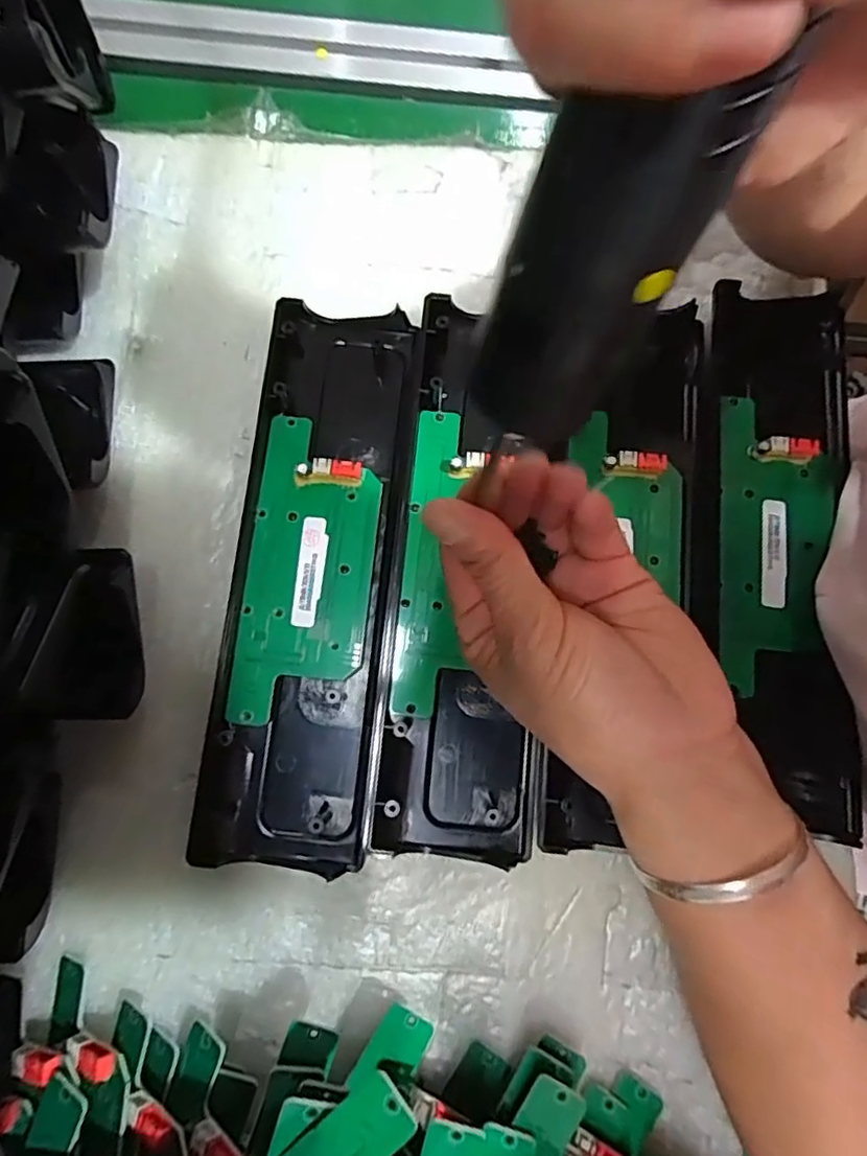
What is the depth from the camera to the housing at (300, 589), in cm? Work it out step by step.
Opposite edges: (328, 319), (276, 866)
Real size parallel to the image plane: about 24.6 cm
Size in the image = sqrt((328 - 276)^2 + (866 - 319)^2) = 549 px
Focal length: about 610 px
Distance = focal length * real size / size in the image = 610 * 24.6 / 549 = 27.3 cm
